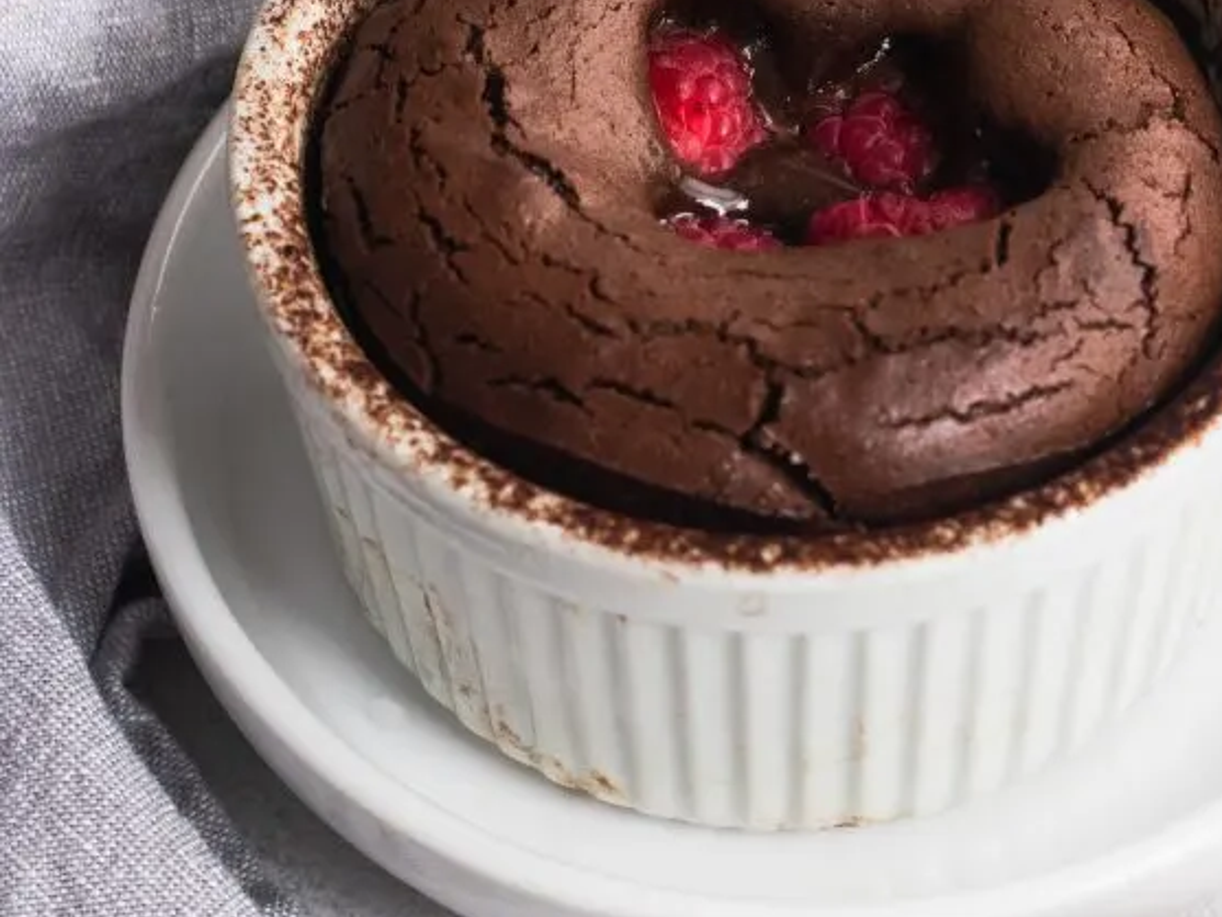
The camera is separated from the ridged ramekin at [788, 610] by 36.5 cm.
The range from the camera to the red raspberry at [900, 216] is 39.2 cm.
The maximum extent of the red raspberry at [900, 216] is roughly 1.6 cm.
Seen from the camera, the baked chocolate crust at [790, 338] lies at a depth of 37.4 cm.
